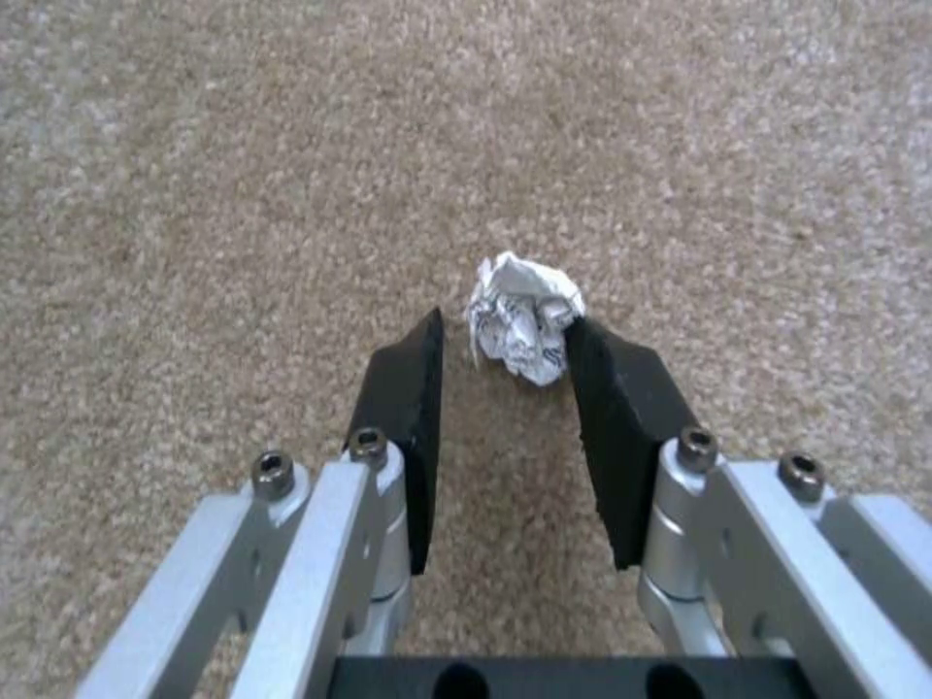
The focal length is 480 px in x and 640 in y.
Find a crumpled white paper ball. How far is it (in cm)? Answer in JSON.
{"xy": [523, 316], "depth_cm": 13.1}
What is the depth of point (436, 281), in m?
0.146
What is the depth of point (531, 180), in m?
0.157
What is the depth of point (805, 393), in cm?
14.4
